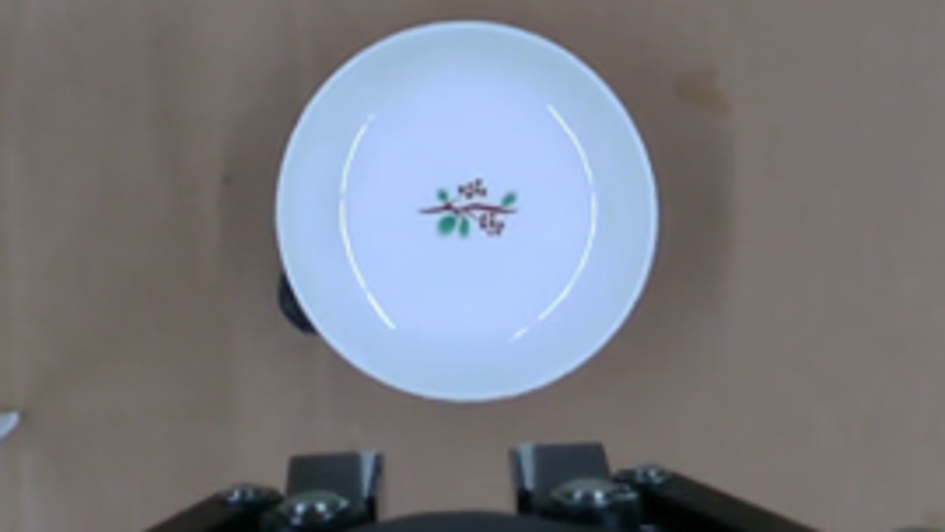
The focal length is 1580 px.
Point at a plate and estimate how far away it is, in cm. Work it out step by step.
Pixel: (470, 215)
Endpoints: (278, 211), (656, 211)
Span in the image = 656 - 278 = 378 px
True span ~ 10.3 cm
Depth = focal length * true span / span in the image = 1580 * 10.3 / 378 = 43.1 cm
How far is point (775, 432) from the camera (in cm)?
43.7
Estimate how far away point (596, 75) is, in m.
0.422
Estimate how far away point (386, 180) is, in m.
0.436
